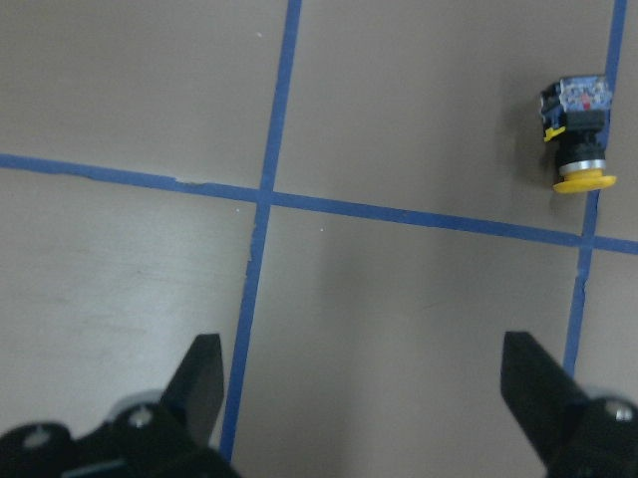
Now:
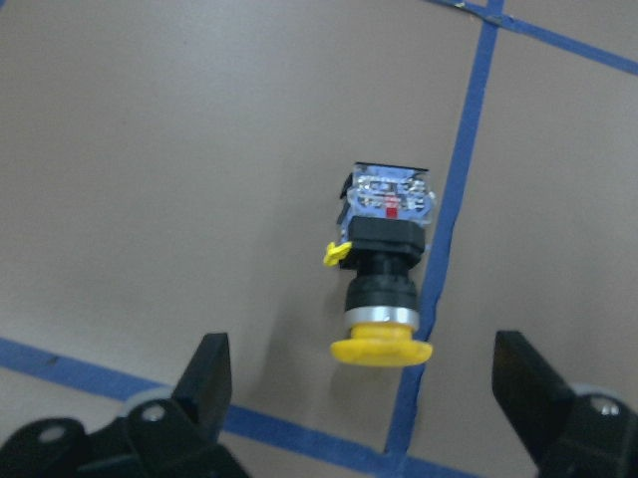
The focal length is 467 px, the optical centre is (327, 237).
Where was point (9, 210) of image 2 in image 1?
[329, 131]
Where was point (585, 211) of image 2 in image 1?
out of view
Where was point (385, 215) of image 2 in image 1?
[583, 108]
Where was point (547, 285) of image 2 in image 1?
out of view
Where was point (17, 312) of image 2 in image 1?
[352, 194]
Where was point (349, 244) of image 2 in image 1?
[563, 128]
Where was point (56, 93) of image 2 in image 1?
[334, 42]
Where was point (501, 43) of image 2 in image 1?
out of view
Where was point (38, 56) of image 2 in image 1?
[314, 15]
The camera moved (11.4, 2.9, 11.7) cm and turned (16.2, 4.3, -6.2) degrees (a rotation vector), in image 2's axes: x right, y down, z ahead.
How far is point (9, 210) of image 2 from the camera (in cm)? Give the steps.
Match in image 1: (329, 131)
Lens distortion: small
Without the rotation = (329, 131) rotated by (-16.2, -4.3, 6.2) degrees = (298, 264)
Shift in x = 298 − 9 = 289 px
Pixels from centre = 298 − 327 = -29 px
Depth = (focal length × move right − pixels from centre × move ahead) / shift = (467 × 11.4 − (-29) × 11.7) / 289 = (5323.8 − (-339.3)) / 289 = 5663.1 / 289 = 19.6 cm
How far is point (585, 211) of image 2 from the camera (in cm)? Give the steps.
Match in image 1: out of view, so can't triangulate
Depth by eye ≈ 23.5 cm
